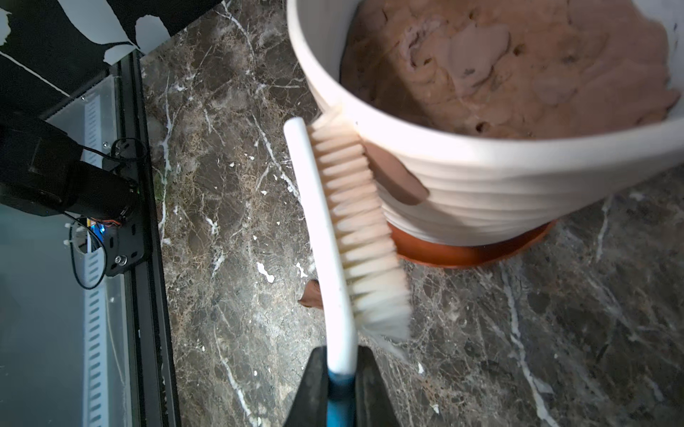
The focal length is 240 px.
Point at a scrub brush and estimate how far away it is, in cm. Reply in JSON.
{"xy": [362, 279], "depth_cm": 8.7}
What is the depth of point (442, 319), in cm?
21.7
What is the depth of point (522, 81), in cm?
13.8
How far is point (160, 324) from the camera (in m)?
0.296
